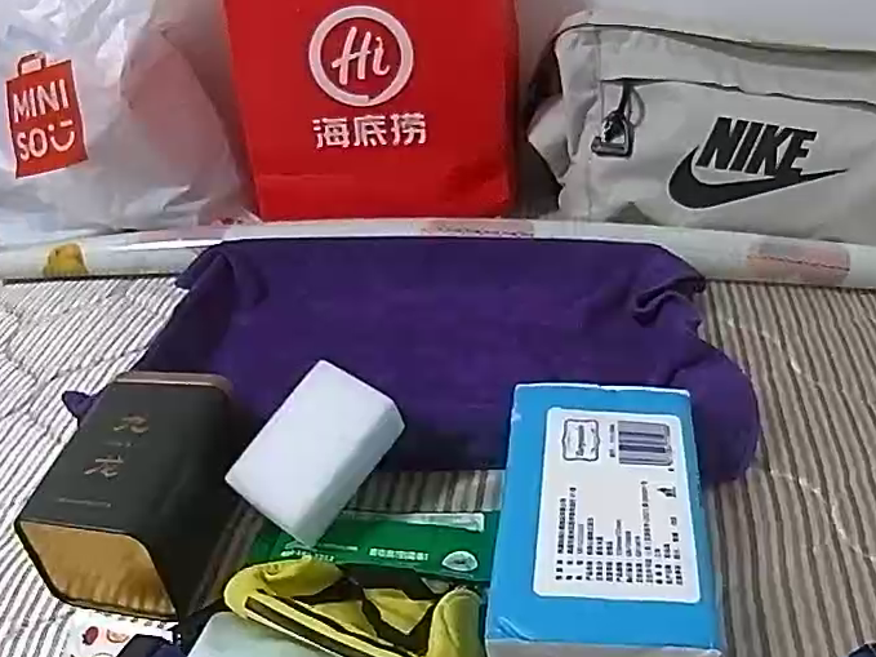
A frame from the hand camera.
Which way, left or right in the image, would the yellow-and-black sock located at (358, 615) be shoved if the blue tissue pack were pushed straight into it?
left
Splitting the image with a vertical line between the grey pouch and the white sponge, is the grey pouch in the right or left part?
right
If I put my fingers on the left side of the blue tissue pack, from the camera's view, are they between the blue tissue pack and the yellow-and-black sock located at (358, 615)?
yes
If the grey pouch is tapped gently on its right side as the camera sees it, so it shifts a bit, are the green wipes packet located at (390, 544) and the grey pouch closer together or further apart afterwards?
closer together
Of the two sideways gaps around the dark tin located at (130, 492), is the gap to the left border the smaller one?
yes
